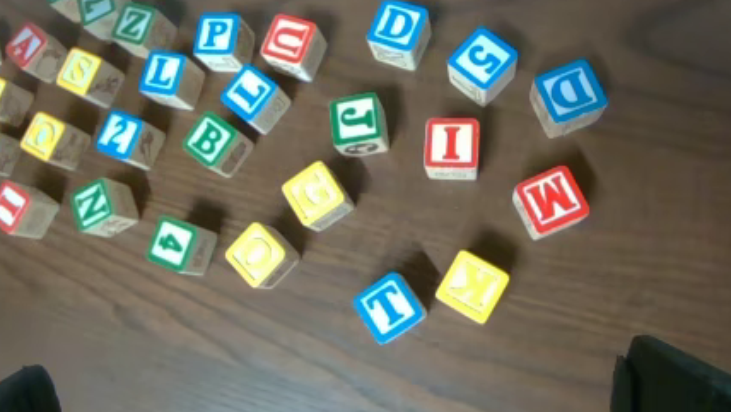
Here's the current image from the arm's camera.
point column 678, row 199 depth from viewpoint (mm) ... 323
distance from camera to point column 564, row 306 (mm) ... 325
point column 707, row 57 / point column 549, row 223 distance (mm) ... 142
